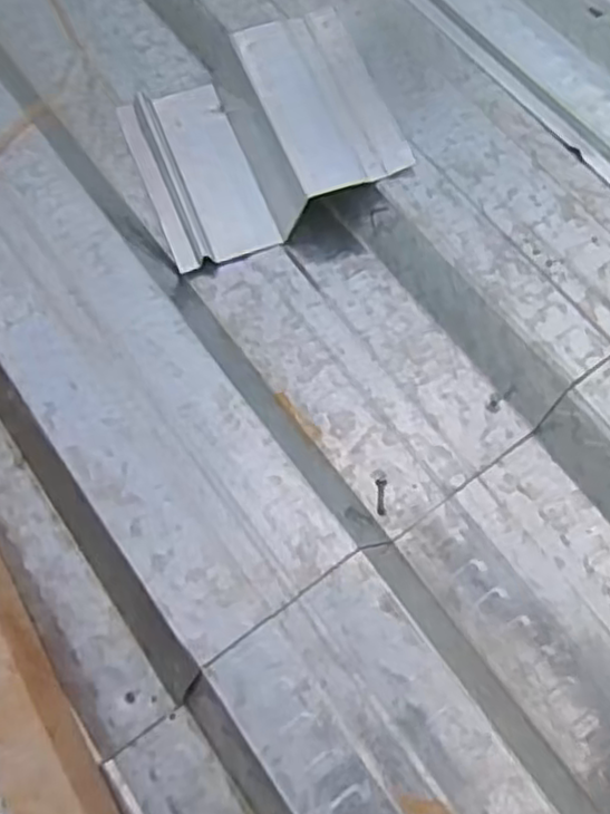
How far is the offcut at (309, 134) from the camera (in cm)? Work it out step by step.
Edge pixels: (149, 196), (370, 76)
True span ≈ 23.1 cm
Apparent span = √((370 - 149)² + (196 - 76)²) = 251 px
Focal length ≈ 770 px
Depth = focal length × true span / apparent span = 770 × 23.1 / 251 = 70.9 cm
